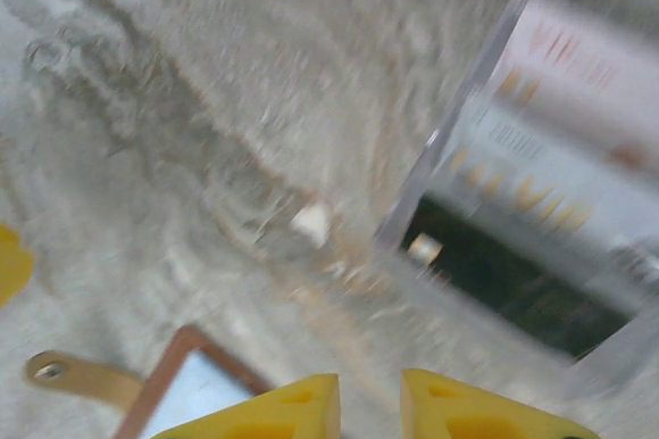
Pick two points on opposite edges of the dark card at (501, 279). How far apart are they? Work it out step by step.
True span ≈ 8.5 cm
Edges: (410, 226), (603, 339)
Span in the image = √((603 - 410)² + (339 - 226)²) = 224 px
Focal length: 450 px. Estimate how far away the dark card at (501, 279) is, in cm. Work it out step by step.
Depth = focal length × true span / span in the image = 450 × 8.5 / 224 = 17.1 cm
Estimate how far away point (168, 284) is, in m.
0.244
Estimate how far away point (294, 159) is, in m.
0.234
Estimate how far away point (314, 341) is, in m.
0.223
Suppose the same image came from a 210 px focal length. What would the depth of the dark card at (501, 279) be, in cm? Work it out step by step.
Depth = focal length × true span / span in the image = 210 × 8.5 / 224 = 8.0 cm
